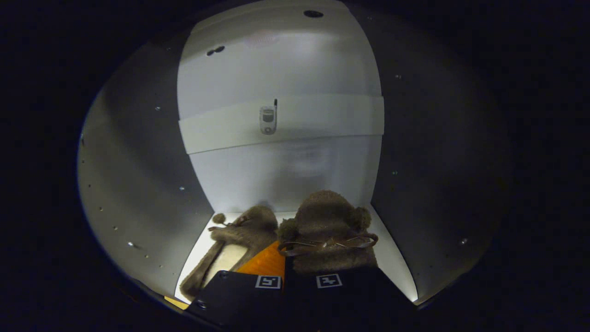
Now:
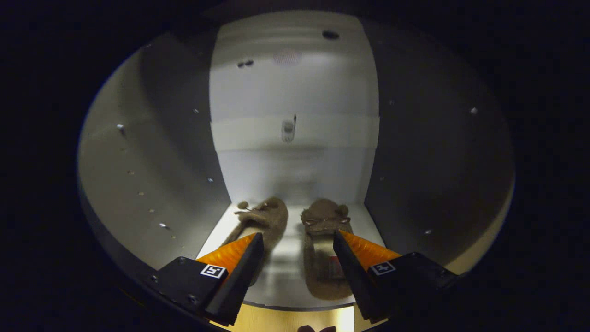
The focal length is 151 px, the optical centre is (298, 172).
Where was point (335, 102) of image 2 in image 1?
[325, 80]
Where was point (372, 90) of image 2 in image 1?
[369, 66]
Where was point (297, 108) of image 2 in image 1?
[278, 90]
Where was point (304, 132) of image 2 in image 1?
[290, 120]
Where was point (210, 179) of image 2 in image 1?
[181, 187]
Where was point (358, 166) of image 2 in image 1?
[362, 159]
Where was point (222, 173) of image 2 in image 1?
[200, 179]
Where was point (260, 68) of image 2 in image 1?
[233, 53]
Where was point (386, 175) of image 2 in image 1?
[399, 168]
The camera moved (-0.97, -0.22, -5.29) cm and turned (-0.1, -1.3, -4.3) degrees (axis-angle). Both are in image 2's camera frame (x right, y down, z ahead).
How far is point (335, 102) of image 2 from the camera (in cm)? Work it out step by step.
Match in image 1: (325, 80)
Lens distortion: too large to triangulate
Depth ≈ 19.8 cm
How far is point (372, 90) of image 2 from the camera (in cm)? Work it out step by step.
Match in image 1: (369, 66)
Lens distortion: too large to triangulate
Depth ≈ 18.3 cm
